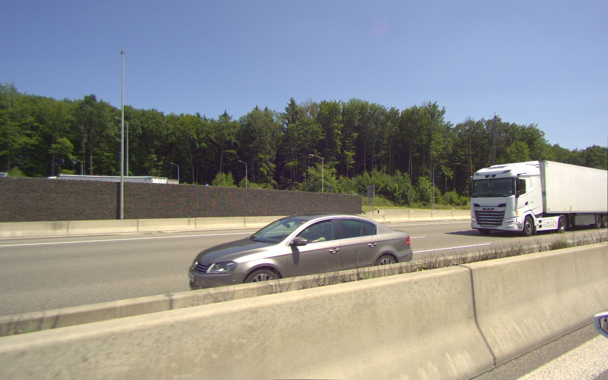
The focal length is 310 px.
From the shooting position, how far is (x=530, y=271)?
140 inches

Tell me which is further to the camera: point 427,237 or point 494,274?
point 427,237

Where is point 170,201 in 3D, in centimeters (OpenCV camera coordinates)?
(-1059, 68, 2430)

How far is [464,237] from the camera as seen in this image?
14603mm

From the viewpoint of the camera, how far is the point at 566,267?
405 cm

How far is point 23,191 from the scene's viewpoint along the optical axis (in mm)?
19866

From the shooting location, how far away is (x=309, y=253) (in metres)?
5.80

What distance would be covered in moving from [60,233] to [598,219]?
113 ft

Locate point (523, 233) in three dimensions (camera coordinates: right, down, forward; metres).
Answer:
(11.65, 2.11, 16.68)

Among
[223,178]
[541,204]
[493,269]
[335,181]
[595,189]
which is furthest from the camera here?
[223,178]

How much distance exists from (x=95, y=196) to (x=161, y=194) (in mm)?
4188

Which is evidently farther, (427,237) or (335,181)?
(335,181)

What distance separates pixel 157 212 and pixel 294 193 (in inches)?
514

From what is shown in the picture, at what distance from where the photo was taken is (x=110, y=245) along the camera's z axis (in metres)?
12.9

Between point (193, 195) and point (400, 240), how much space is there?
21777 mm

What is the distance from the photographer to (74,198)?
69.4ft

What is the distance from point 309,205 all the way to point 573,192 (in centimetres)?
2140

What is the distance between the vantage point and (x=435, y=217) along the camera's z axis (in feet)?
110

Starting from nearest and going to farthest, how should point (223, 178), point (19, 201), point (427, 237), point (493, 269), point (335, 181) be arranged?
point (493, 269), point (427, 237), point (19, 201), point (335, 181), point (223, 178)

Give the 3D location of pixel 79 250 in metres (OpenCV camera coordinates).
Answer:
(-8.21, 2.03, 11.27)

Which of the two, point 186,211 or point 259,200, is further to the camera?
point 259,200

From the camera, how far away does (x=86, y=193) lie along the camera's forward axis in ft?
70.6

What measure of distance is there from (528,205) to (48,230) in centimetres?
2653
